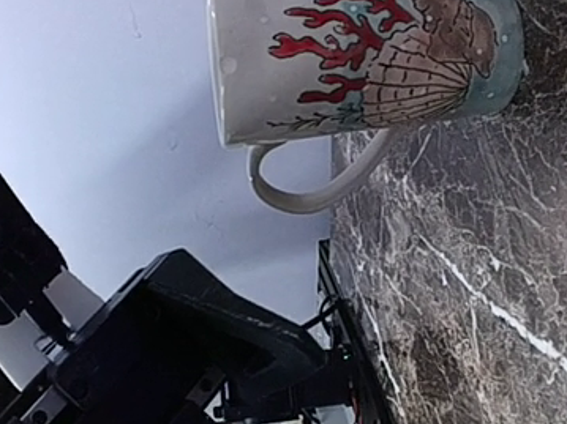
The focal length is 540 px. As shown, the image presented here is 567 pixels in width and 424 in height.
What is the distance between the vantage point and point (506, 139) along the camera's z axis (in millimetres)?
253

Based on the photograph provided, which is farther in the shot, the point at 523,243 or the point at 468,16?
the point at 523,243

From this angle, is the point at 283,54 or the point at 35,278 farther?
the point at 283,54

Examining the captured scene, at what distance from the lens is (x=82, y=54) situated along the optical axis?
57.6 centimetres

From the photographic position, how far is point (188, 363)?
21.0 centimetres

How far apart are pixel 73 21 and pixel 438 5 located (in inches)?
18.81

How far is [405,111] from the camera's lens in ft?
0.761

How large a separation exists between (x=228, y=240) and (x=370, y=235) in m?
0.265

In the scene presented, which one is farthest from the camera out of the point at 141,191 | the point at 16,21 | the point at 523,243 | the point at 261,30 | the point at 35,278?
the point at 141,191

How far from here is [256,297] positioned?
76.5cm

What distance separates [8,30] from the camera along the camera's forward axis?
1.798 feet

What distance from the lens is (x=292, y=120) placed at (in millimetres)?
223

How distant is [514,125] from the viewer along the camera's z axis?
0.803ft

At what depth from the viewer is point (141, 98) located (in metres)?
0.611

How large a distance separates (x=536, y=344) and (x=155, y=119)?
506mm

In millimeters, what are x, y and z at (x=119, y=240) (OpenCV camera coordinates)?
(-216, 37, 689)

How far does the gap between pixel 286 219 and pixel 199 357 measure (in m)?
0.504

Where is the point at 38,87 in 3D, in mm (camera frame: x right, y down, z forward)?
(-286, -151, 583)

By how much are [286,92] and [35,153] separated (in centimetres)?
51.0

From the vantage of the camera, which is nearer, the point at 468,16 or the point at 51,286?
the point at 51,286

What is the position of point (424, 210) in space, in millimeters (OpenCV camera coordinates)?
(98, -2, 368)

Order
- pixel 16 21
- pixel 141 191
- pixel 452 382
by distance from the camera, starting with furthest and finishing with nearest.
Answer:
pixel 141 191
pixel 16 21
pixel 452 382

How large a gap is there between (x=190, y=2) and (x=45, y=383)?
0.495m
